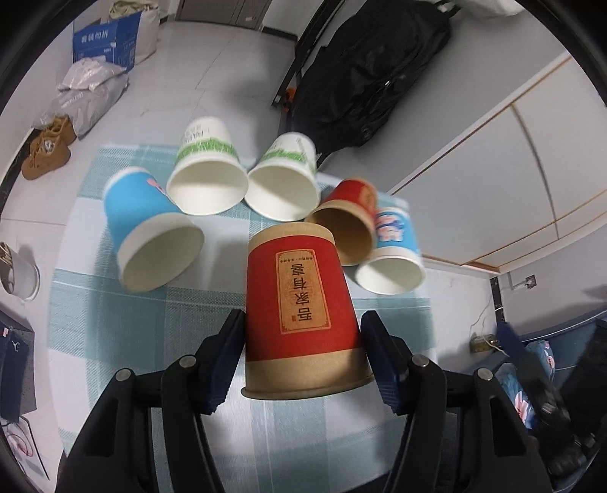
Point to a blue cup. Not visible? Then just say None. (150, 231)
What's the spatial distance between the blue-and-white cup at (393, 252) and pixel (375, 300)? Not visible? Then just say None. 7.4 cm
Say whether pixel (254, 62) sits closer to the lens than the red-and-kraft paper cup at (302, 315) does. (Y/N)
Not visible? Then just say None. N
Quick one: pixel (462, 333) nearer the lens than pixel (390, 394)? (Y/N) N
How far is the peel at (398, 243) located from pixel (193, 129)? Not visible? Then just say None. None
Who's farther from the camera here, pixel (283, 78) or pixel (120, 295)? Pixel (283, 78)
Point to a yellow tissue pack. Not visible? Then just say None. None
